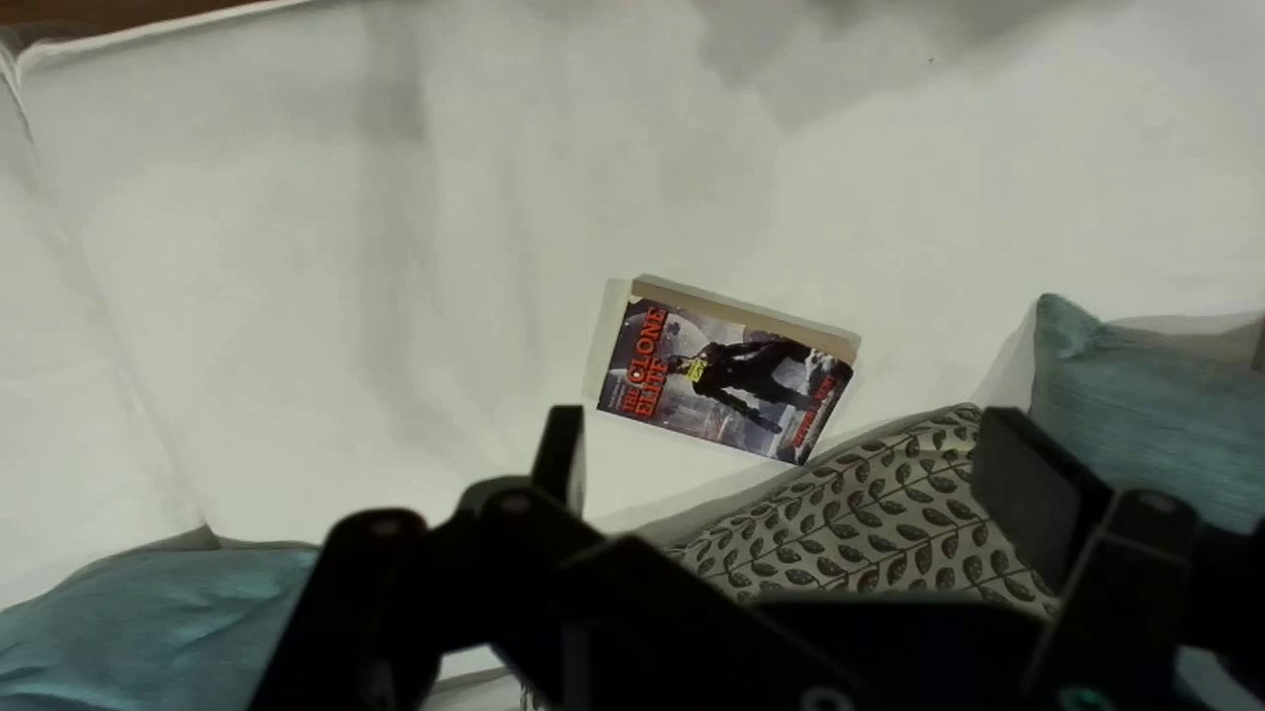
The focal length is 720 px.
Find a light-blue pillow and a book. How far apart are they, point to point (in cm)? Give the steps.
Light-blue pillow: pixel (1152, 411), depth ≈ 47.0 cm
Book: pixel (726, 371), depth ≈ 52.2 cm
Gap in the image plane ≈ 27.0 cm
Depth gap = 52.2 − 47.0 = 5.2 cm
Straight-line distance = √(gap in the image plane² + depth gap²) = √(27.0² + 5.2²) = 27.5 cm
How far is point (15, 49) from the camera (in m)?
0.540
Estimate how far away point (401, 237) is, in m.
0.536
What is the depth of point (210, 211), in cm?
53.9
